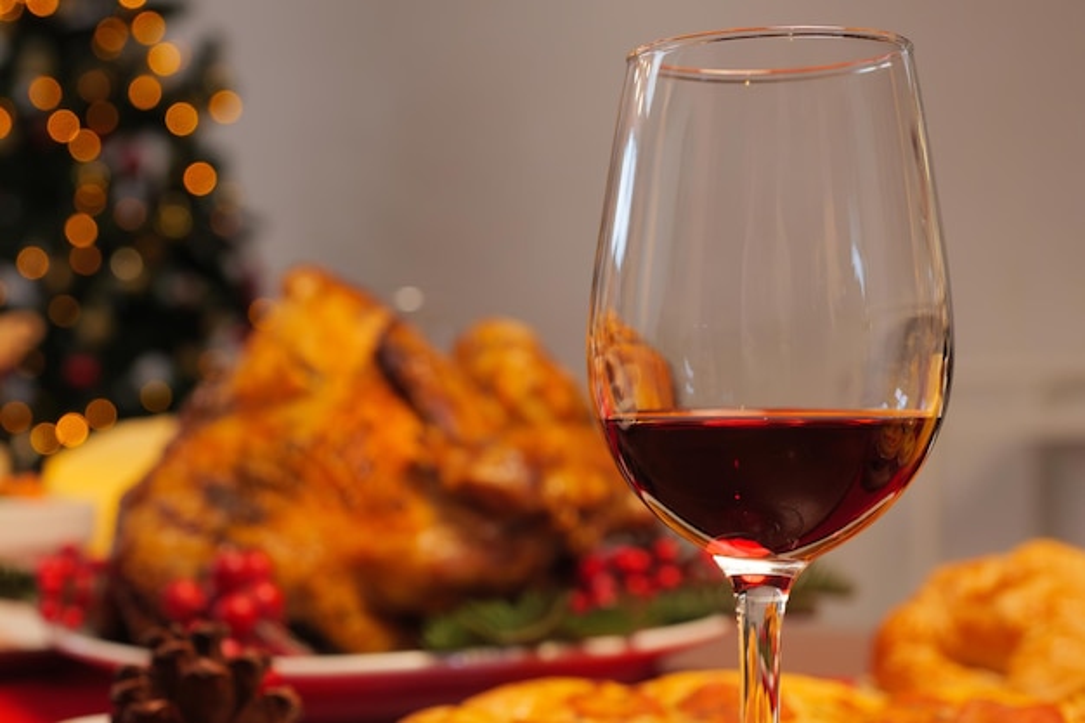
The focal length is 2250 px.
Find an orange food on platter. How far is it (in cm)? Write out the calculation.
Location: (371, 470)
Edges: (122, 501), (605, 449)
Size in the image = √((605 - 122)² + (501 - 449)²) = 486 px
Actual size ≈ 30.0 cm
Depth = focal length · actual size / size in the image = 2250 · 30.0 / 486 = 138.9 cm
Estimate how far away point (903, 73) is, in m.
0.912
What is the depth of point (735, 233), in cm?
89.3
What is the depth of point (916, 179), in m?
0.909
